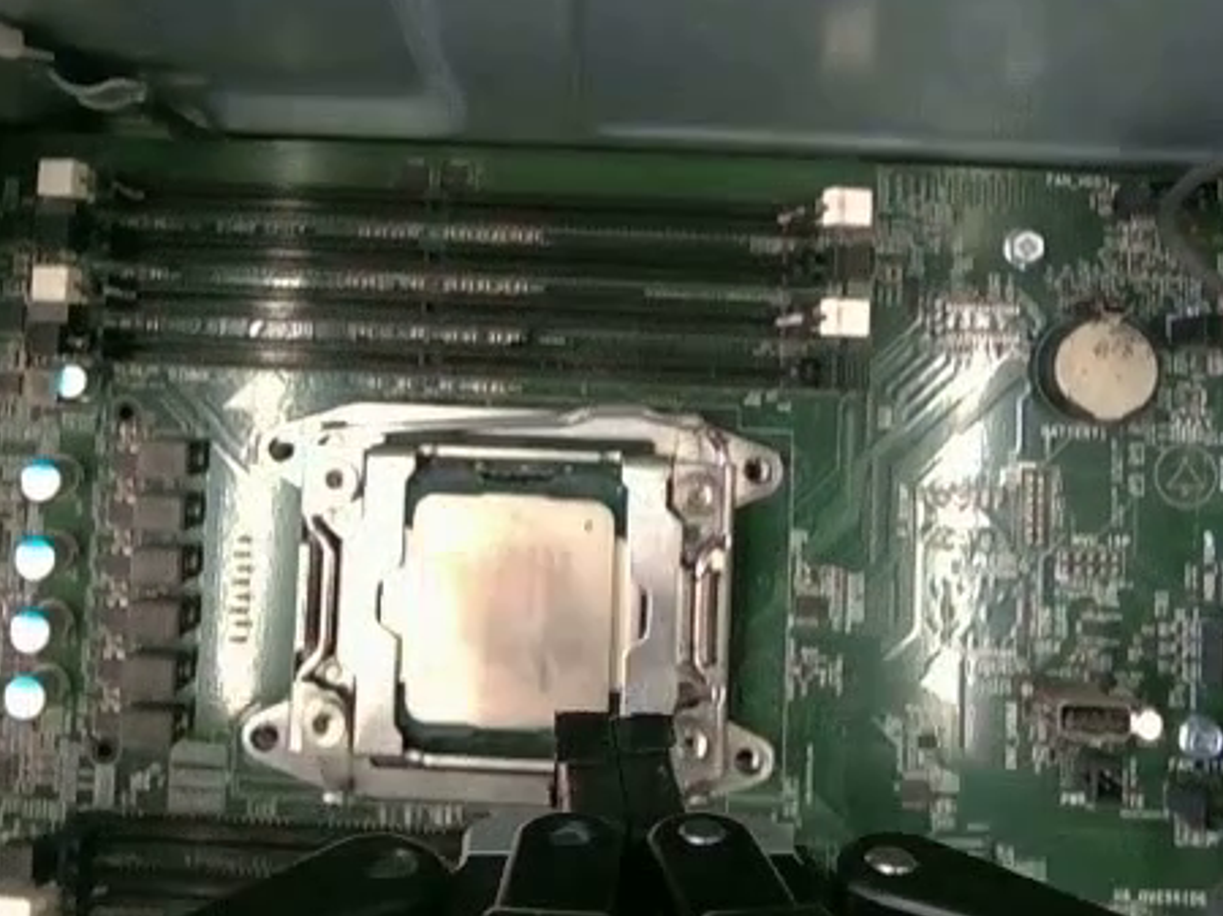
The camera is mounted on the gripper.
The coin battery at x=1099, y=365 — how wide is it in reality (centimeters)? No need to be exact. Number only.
2
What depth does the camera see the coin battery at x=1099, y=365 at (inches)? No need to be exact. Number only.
8
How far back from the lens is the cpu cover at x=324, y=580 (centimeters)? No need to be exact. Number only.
21
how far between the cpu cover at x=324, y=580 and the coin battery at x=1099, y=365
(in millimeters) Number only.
155
